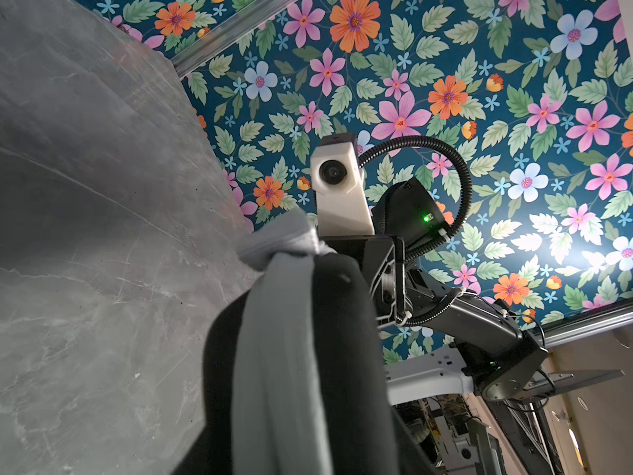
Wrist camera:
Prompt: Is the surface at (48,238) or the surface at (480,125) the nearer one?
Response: surface at (48,238)

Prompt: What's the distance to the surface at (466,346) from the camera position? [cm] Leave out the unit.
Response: 44.0

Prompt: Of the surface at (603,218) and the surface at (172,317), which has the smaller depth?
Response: surface at (172,317)

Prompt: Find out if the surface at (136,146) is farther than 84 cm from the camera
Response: no

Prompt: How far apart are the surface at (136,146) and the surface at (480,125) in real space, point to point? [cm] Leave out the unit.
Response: 74.5

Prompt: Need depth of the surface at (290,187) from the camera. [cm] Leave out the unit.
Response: 73.9

